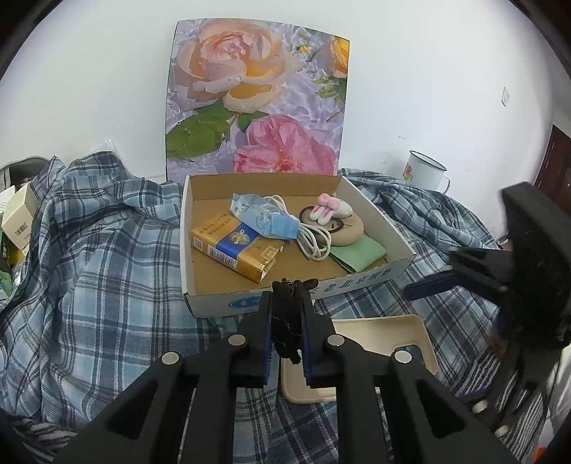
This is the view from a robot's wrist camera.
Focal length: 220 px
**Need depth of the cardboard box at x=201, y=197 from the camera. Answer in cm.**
27.8 cm.

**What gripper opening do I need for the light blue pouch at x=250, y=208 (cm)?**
3.2 cm.

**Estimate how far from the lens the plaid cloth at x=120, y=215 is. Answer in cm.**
23.2 cm.

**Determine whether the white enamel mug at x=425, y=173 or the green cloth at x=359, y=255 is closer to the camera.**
The green cloth.

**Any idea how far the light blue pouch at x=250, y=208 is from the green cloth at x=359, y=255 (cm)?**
13.4 cm.

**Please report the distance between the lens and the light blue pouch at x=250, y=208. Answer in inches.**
9.1 in.

